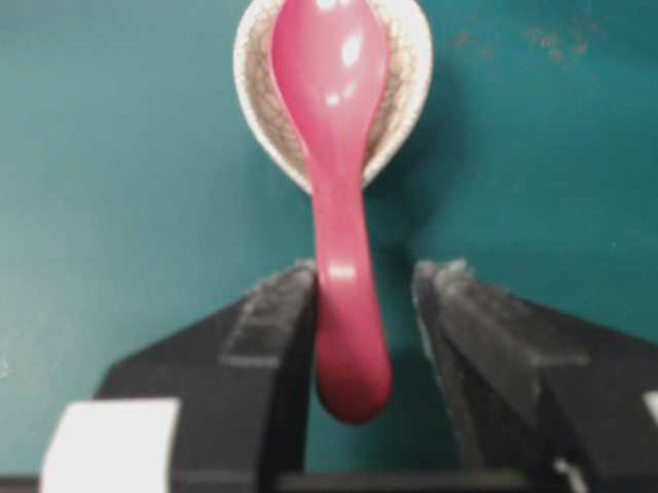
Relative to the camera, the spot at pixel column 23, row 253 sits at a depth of 210 millimeters.
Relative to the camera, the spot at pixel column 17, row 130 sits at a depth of 233 millimeters.
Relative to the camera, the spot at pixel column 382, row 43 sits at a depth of 199 millimeters.
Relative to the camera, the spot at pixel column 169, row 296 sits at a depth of 203 millimeters.
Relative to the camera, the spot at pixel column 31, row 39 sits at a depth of 253 millimeters.
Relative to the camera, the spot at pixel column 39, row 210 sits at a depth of 218 millimeters.
